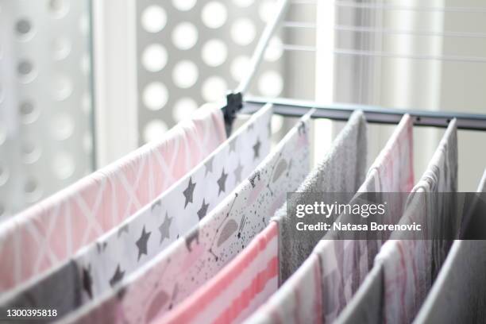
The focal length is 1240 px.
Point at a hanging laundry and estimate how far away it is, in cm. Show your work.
Location: (324, 179)
Endpoints: (279, 276), (364, 116)
Span in pixels = sqrt((364 - 279)**2 + (276 - 116)**2) = 181 px
Actual span ~ 20.0 cm
Distance from the camera = focal length * actual span / span in pixels = 1240 * 20.0 / 181 = 137.0 cm
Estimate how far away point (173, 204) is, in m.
1.215
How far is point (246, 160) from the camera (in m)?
1.416
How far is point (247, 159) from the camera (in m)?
1.419
